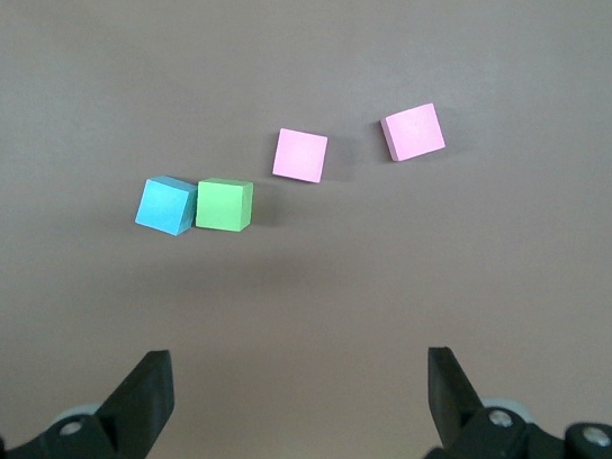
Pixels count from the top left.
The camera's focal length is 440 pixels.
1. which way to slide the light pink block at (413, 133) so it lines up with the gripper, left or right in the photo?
Left.
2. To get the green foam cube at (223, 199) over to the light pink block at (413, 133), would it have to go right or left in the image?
Right.
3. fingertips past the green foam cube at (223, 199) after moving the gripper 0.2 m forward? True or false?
False.
